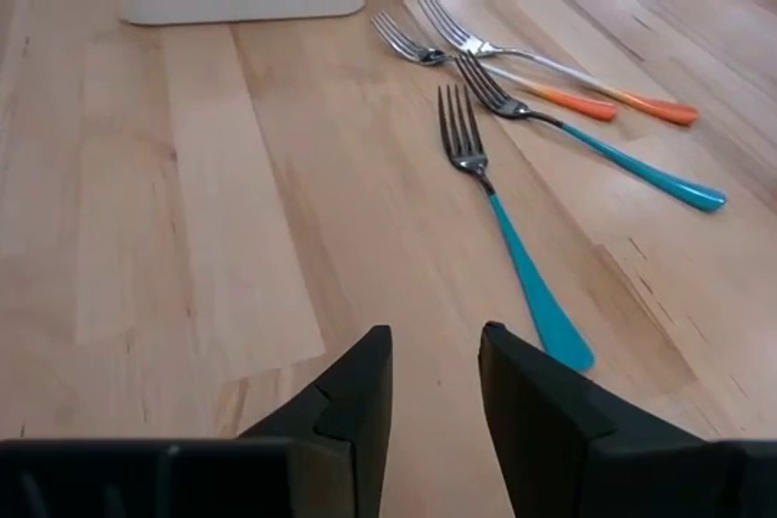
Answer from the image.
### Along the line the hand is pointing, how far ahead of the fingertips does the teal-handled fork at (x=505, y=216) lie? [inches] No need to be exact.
5 in ahead.

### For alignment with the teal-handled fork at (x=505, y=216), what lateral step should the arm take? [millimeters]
About 43 mm to the right.

